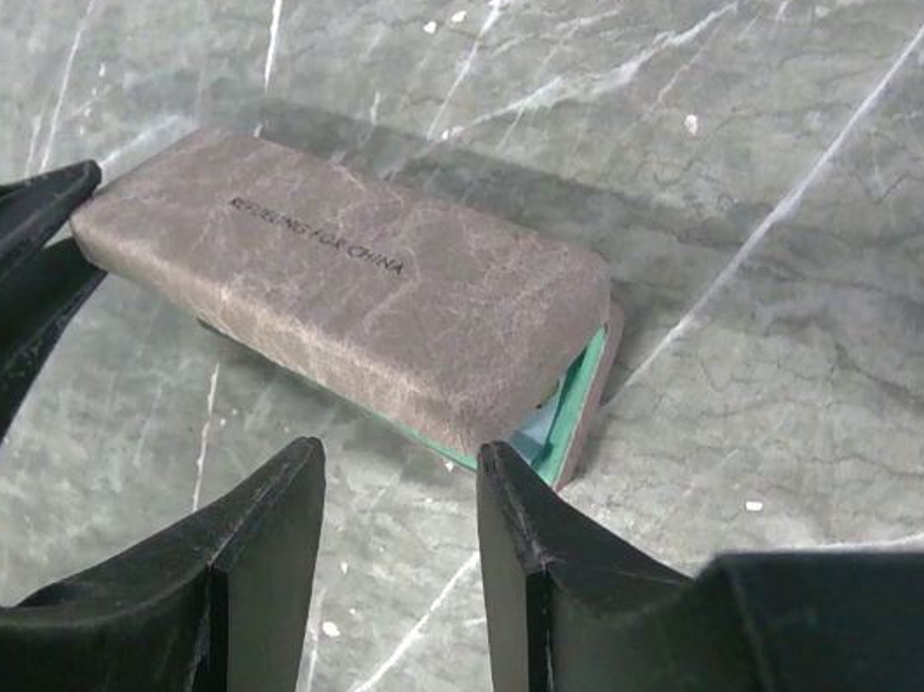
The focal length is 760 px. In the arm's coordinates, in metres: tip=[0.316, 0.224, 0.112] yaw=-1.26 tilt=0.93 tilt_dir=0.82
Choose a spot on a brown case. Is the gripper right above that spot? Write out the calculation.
Brown case: pixel (407, 298)
Going straight down, the gripper lands at: (544, 409)
Gap right in the image: about -0.024 m
Gap up in the image: about 0.030 m
Image right, in the arm's axes = (cos(yaw), sin(yaw)) = (cos(-1.26), sin(-1.26)) = (0.306, -0.952)
Image up, in the arm's axes = (-sin(yaw), cos(yaw)) = (0.952, 0.306)
Move = gap right * image right + gap up * image up = -0.024 * (0.306, -0.952) + 0.030 * (0.952, 0.306) = (0.021, 0.032) m
Target = tip + move = (0.316, 0.224) + (0.021, 0.032) = (0.337, 0.256) m
Distance to move = sqrt(0.021^2 + 0.032^2) = 0.038 m
Lined up (within 0.02 m)? 0.038 >= 0.02, so no
